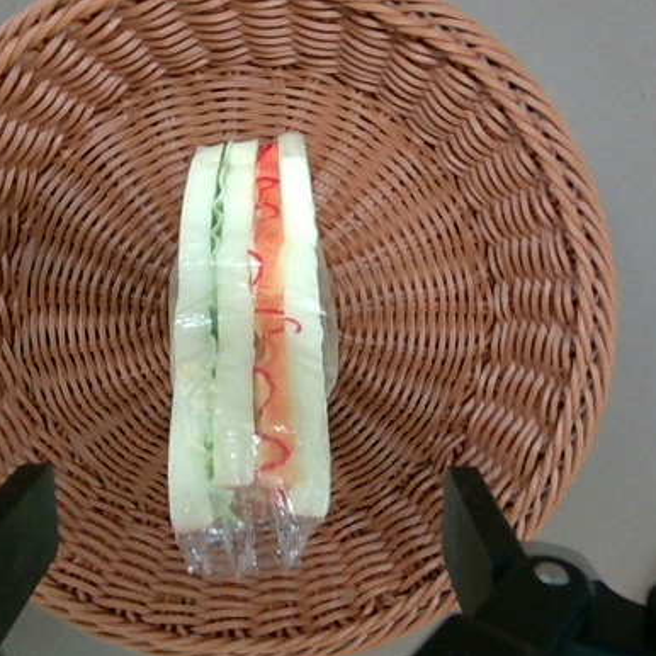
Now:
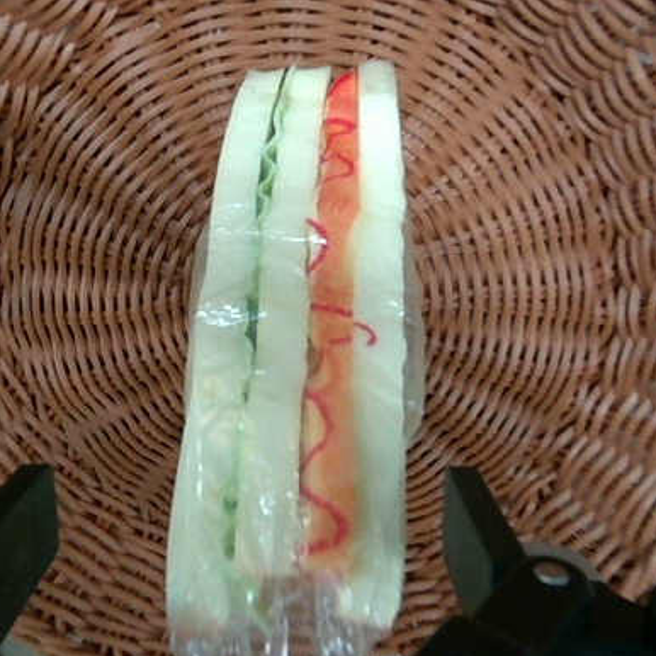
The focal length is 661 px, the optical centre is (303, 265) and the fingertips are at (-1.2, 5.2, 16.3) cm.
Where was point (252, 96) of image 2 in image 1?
[201, 165]
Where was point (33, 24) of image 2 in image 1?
[32, 124]
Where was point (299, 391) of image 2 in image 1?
[250, 366]
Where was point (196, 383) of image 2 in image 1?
[178, 368]
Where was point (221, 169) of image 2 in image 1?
[183, 220]
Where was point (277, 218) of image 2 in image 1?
[226, 251]
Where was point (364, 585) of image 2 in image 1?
[303, 489]
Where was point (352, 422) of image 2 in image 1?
[288, 383]
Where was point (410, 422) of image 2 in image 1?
[329, 381]
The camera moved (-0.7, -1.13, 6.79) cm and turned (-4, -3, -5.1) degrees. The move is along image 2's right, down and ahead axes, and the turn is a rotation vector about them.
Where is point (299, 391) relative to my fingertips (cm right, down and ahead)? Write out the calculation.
Same point in image 1: (250, 366)
Lens distortion: small
Corrected for the turn = (250, 366) rotated by (4, 3, 5.1) degrees = (278, 316)
Disparity in y = 316 - 391 = -75 px
Pixels from centre = 316 - 265 = 51 px
Depth = (focal length * move down - pixels from centre * move ahead) / disparity = (661 * (-1.13) - 51 * 6.79) / (-75) = (-746.93 - 346.29) / (-75) = -1093.22 / (-75) = 14.6 cm
Right of the camera = (x - centre x) * depth / focal length = (299 - 303) * 14.6 / 661 = -0.1 cm
Down from the camera = (y - centre y) * depth / focal length = (391 - 265) * 14.6 / 661 = 2.8 cm
Offset = (right, down, depth) - fingertips = (-0.1, 2.8, 14.6) - (-1.2, 5.2, 16.3) = (1.1, -2.4, -1.7) cm
Would closing now pinch that exact spot? no
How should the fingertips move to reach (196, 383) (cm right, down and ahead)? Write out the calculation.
Same point in image 1: (178, 368)
Lens distortion: small
Corrected for the turn = (178, 368) rotated by (4, 3, 5.1) degrees = (208, 311)
Disparity in y = 311 - 383 = -72 px
Pixels from centre = 311 - 265 = 46 px
Depth = (focal length * move down - pixels from centre * move ahead) / disparity = (661 * (-1.13) - 46 * 6.79) / (-72) = (-746.93 - 312.34) / (-72) = -1059.27 / (-72) = 14.7 cm
Right of the camera = (x - centre x) * depth / focal length = (196 - 303) * 14.7 / 661 = -2.4 cm
Down from the camera = (y - centre y) * depth / focal length = (383 - 265) * 14.7 / 661 = 2.6 cm
Offset = (right, down, depth) - fingertips = (-2.4, 2.6, 14.7) - (-1.2, 5.2, 16.3) = (-1.2, -2.6, -1.6) cm
Would closing now pinch that exact spot? no
